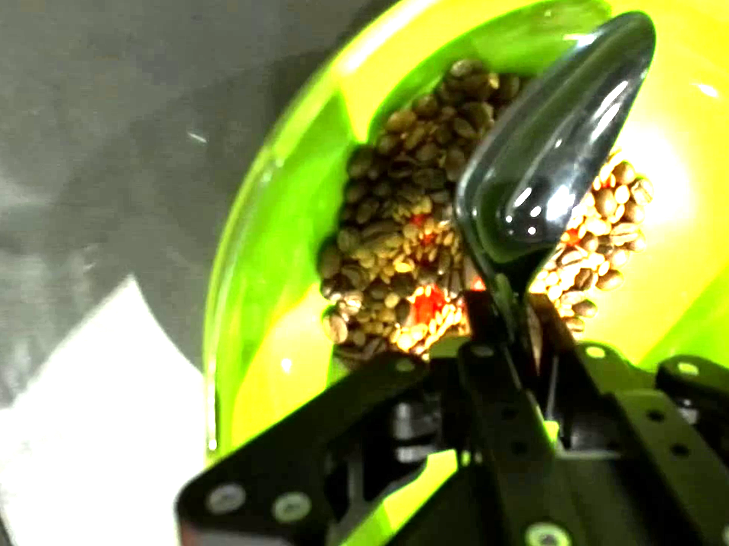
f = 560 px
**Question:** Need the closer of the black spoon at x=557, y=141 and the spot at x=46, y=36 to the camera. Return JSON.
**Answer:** {"value": "black spoon at x=557, y=141"}

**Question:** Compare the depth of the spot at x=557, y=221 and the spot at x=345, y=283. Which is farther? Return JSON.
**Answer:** {"value": "spot at x=345, y=283"}

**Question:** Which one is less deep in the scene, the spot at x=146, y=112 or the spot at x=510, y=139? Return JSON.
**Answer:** {"value": "spot at x=510, y=139"}

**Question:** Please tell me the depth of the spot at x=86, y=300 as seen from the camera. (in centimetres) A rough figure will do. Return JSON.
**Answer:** {"value_cm": 19}

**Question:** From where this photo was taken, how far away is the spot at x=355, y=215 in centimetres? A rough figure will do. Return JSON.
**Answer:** {"value_cm": 19}

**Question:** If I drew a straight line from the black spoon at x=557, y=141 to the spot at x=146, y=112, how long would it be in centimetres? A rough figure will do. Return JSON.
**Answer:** {"value_cm": 12}

